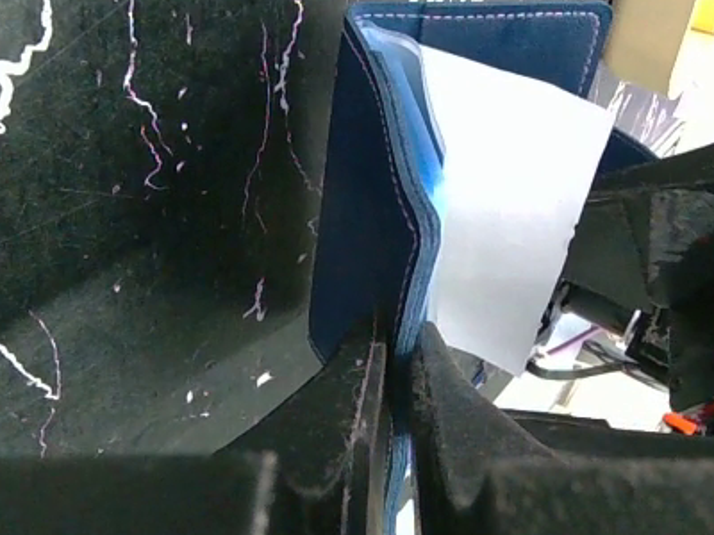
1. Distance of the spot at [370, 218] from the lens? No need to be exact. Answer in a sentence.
From where the picture was taken, the spot at [370, 218] is about 138mm away.
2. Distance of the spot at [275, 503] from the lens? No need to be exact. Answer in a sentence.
From where the picture was taken, the spot at [275, 503] is about 40mm away.
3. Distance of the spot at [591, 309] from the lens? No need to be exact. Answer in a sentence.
From where the picture was taken, the spot at [591, 309] is about 527mm away.
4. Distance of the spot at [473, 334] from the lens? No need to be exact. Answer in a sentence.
From where the picture was taken, the spot at [473, 334] is about 163mm away.
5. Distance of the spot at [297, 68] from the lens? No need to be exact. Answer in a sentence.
From where the picture was taken, the spot at [297, 68] is about 169mm away.
